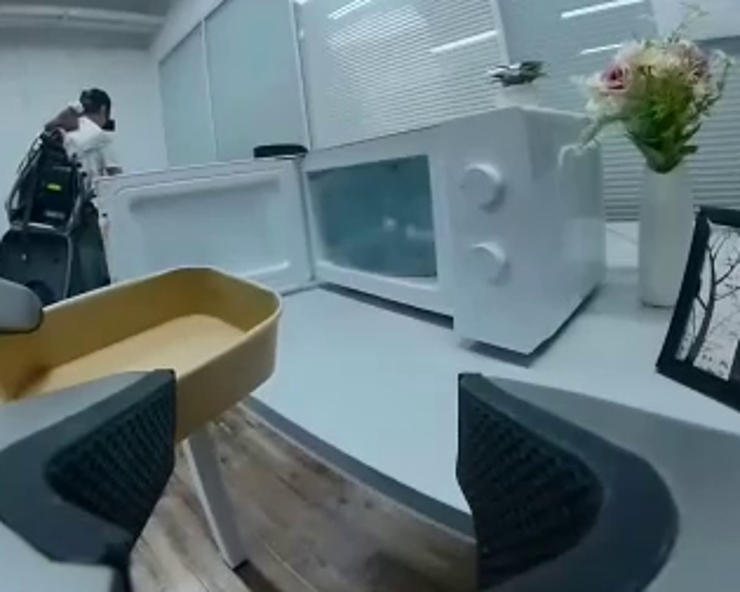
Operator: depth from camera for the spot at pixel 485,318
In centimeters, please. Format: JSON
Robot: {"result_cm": 38.1}
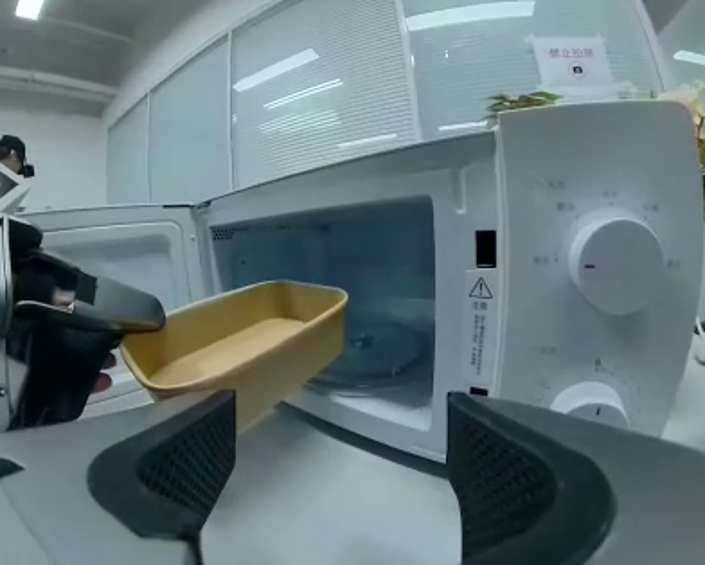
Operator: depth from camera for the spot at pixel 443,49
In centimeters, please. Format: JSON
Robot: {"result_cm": 90.0}
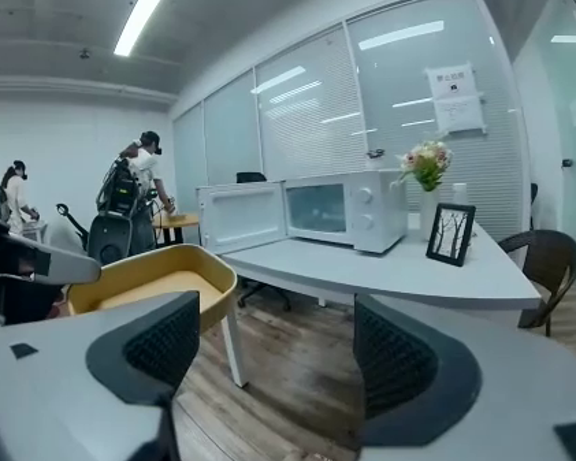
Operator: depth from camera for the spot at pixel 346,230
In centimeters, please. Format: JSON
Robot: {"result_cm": 69.1}
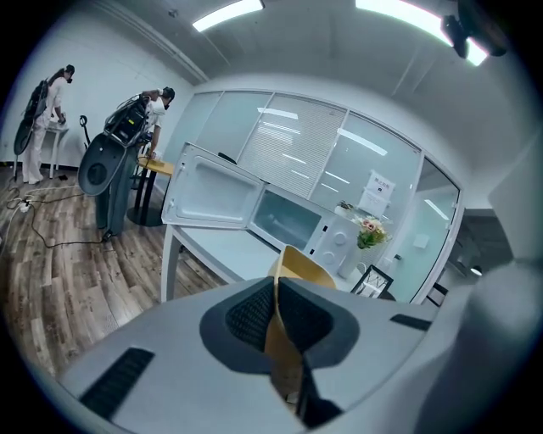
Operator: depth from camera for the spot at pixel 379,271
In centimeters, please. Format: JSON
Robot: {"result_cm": 39.7}
